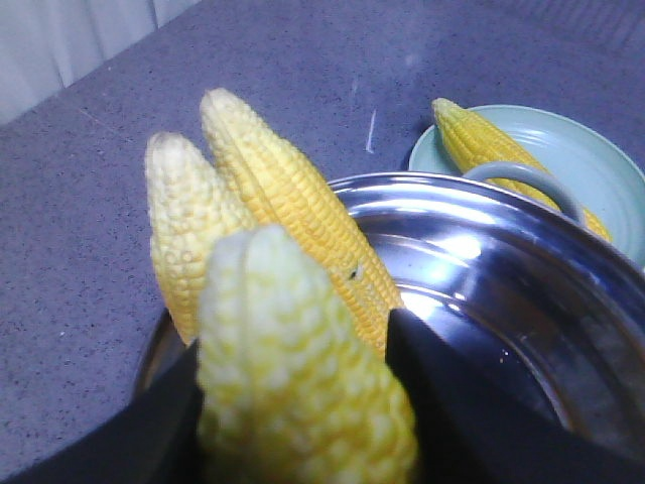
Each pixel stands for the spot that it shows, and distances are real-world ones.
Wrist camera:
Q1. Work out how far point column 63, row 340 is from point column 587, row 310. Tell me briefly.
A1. Around 32.1 centimetres, point to point.

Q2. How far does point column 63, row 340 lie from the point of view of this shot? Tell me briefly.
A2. Somewhere near 34.3 centimetres.

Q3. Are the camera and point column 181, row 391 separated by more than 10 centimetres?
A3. No

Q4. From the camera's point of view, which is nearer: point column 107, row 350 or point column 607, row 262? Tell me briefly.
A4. It's point column 607, row 262.

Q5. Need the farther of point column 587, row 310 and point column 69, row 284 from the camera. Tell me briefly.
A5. My answer is point column 69, row 284.

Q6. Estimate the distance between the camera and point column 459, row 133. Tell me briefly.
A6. It's roughly 41.7 centimetres from the lens.

